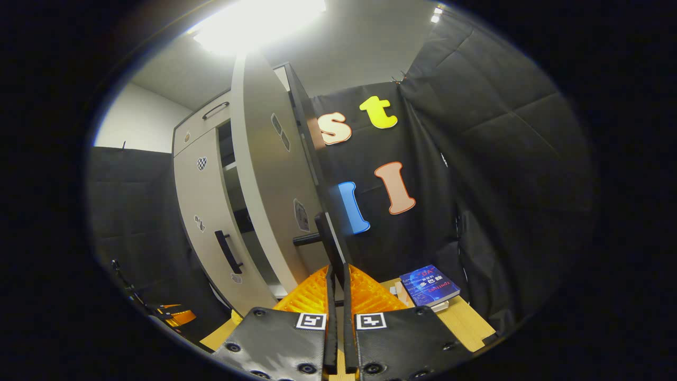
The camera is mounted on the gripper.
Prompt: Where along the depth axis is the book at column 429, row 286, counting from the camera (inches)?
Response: 19.8 inches

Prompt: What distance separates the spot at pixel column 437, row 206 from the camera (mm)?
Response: 861 millimeters

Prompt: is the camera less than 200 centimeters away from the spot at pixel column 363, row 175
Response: yes

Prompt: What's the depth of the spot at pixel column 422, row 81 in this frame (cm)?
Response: 66.8 centimeters

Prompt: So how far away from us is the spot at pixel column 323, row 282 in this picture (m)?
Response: 0.104 meters

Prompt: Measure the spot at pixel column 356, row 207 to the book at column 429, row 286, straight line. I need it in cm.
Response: 55.3 centimeters

